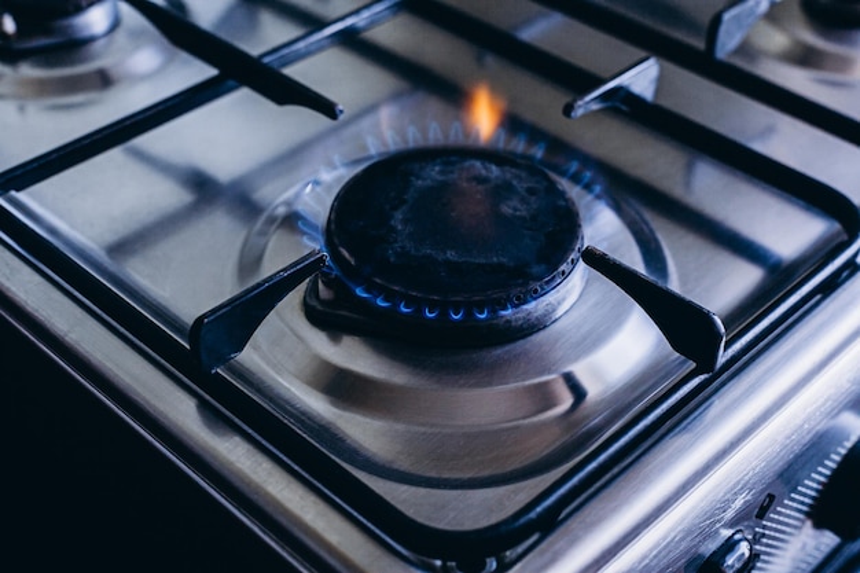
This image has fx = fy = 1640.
Q: how long is the burner cap at pixel (455, 241) actually, not in the image
(in cm) Use a full sentence.
A: Based on the photo, the length of the burner cap at pixel (455, 241) is estimated at 7.4 cm.
Q: What's the depth of the burner cap at pixel (455, 241) in this frame, in cm? Use a full sentence.
A: In camera coordinates, the burner cap at pixel (455, 241) has a depth of 47.6 cm.
